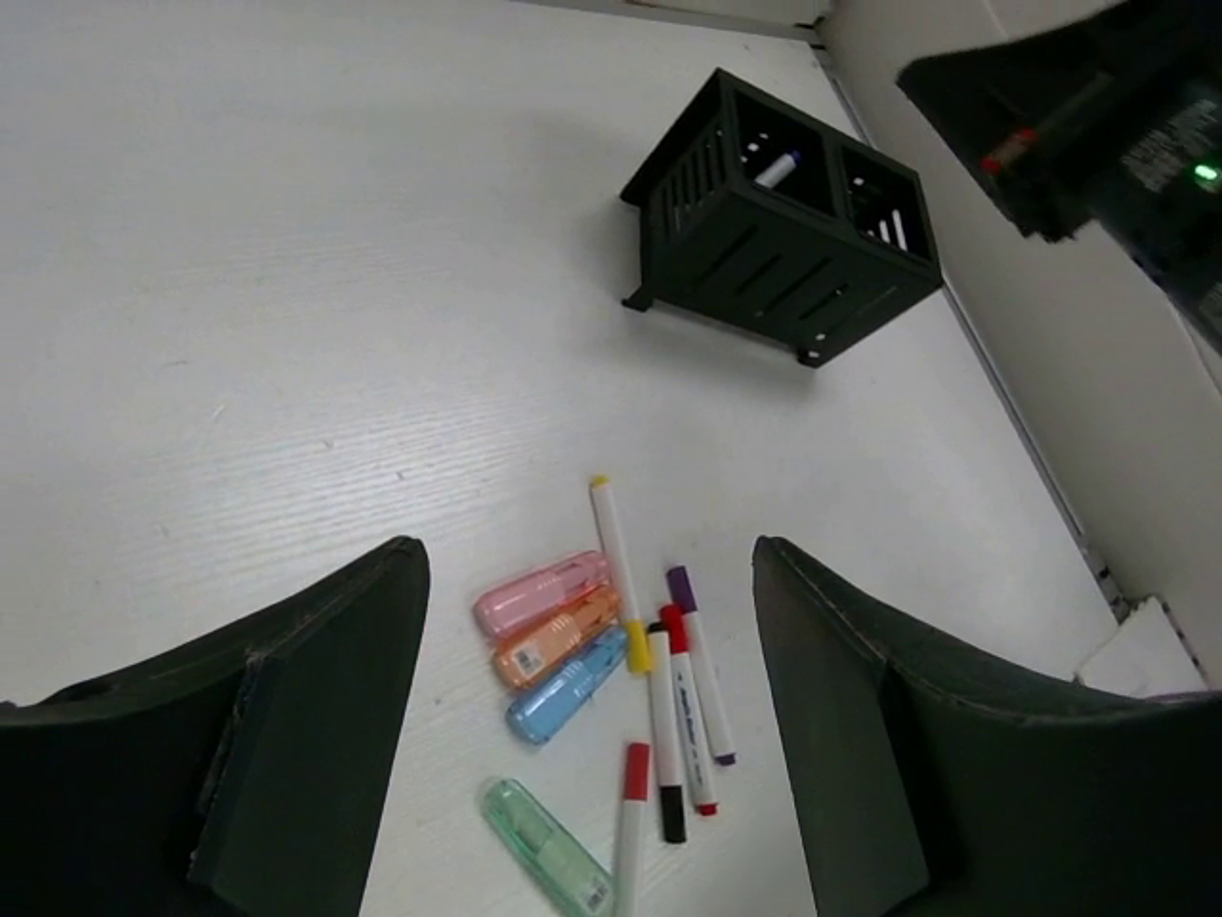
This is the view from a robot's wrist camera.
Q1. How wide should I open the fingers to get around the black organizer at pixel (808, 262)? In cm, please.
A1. 14.9 centimeters.

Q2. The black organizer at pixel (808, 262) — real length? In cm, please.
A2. 21.8 centimeters.

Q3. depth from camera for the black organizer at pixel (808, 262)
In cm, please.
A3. 49.4 centimeters.

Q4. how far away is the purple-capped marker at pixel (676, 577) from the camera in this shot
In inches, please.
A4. 18.7 inches.

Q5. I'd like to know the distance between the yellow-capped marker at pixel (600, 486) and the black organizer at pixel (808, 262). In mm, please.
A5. 203 millimeters.

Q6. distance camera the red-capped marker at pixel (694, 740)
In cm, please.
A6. 44.1 centimeters.

